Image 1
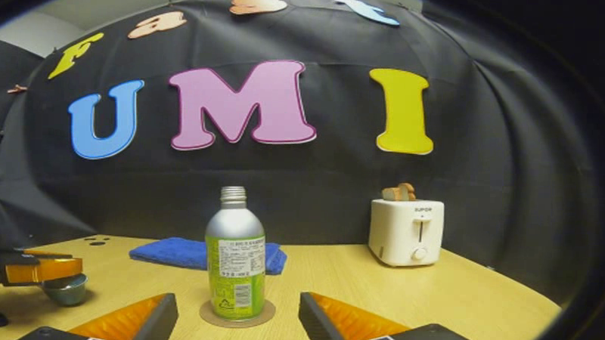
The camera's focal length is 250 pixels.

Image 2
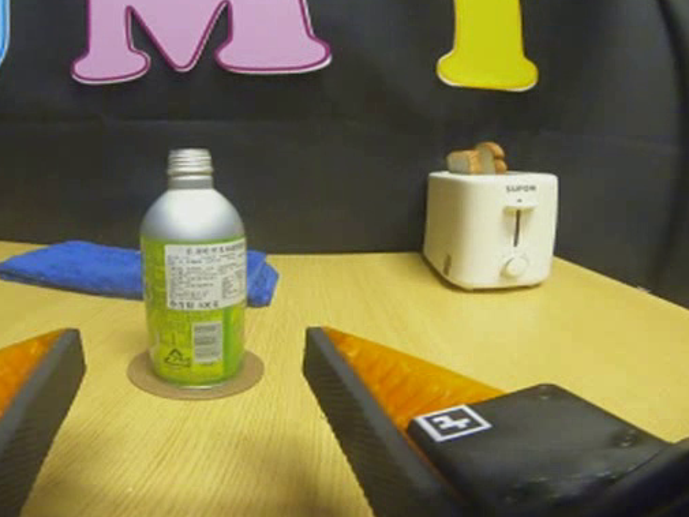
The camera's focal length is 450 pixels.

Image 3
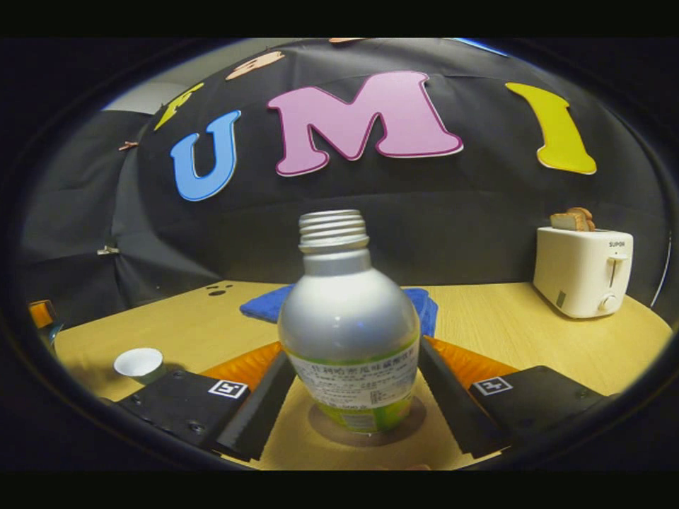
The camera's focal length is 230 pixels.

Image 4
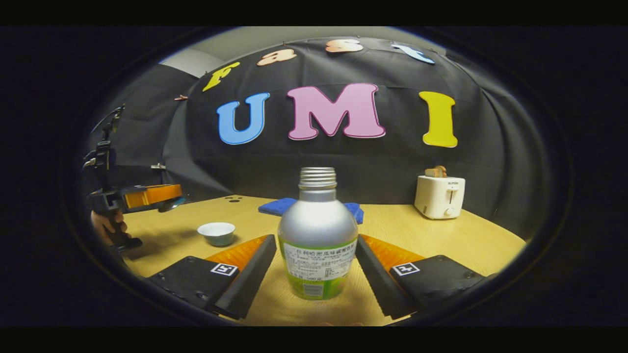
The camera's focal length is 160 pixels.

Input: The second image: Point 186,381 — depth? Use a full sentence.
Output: The camera sees point 186,381 at a depth of 0.286 m.
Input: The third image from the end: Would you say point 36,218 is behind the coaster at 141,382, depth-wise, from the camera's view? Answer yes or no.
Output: yes
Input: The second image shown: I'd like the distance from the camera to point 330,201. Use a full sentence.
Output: Point 330,201 has a depth from the camera of 0.629 m.
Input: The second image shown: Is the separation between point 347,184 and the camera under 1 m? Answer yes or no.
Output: yes
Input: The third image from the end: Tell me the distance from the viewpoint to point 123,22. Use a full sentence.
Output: The distance from the camera to point 123,22 is 0.451 m.
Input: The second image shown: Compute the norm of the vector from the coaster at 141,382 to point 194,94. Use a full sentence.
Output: A straight line from the coaster at 141,382 to point 194,94 would be 0.436 m long.
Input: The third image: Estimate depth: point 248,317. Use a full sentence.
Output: Point 248,317 appears at a camera distance of 0.421 m.
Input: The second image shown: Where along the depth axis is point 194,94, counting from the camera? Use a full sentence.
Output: Point 194,94 lies at roughly 0.520 m from the camera.
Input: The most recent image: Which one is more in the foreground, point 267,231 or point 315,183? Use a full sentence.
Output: In the depth comparison of point 267,231 and point 315,183, the closer one is point 315,183.
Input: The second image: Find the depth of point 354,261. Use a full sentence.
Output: Looking through the camera, point 354,261 is about 0.647 m away.
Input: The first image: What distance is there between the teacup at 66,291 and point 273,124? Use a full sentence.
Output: A string stretched from the teacup at 66,291 to point 273,124 would measure 0.575 m.
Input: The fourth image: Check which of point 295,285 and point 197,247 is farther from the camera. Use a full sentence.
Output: When point 295,285 and point 197,247 are compared by camera distance, the farther is point 197,247.
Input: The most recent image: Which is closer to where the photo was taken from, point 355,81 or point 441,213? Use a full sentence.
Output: Weighing point 355,81 against point 441,213 for camera distance, the nearer is point 441,213.
